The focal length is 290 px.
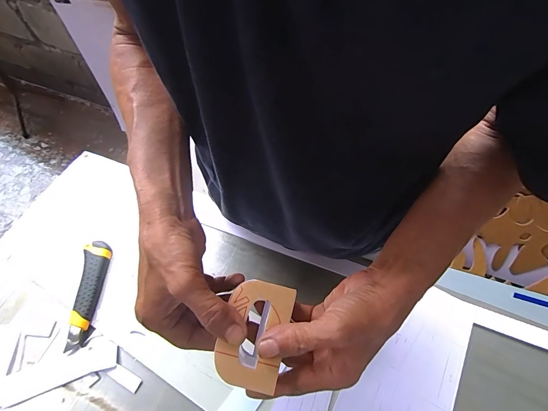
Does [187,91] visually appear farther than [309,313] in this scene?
No

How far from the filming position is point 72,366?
0.410 meters

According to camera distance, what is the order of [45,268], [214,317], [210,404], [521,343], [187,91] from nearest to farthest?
[214,317] < [187,91] < [210,404] < [521,343] < [45,268]

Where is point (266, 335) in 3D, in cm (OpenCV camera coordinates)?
(-0.6, 10.3, 23.2)

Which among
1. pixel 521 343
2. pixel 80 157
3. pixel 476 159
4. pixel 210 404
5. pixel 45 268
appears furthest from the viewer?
pixel 80 157

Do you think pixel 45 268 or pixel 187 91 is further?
pixel 45 268

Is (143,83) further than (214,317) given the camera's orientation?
Yes

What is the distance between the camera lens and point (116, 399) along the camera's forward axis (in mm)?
397

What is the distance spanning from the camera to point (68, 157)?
5.104ft

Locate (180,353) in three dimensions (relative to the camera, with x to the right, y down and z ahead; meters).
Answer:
(-0.135, 0.215, 0.424)

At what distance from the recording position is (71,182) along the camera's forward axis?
56.7 centimetres

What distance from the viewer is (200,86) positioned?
225 millimetres

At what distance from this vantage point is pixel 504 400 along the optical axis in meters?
0.407

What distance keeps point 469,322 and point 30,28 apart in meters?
1.989

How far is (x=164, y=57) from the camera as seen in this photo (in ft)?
0.777

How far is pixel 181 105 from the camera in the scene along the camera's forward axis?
28.1 cm

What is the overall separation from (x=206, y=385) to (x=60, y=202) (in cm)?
42.1

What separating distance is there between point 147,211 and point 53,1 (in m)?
1.428

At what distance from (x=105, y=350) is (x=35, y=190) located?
1.376 meters

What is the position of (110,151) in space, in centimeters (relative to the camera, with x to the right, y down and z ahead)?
(-86.6, -28.9, 155.2)

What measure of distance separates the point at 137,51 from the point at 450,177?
0.352 meters

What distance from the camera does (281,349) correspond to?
0.742 feet

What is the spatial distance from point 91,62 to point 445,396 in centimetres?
165.6
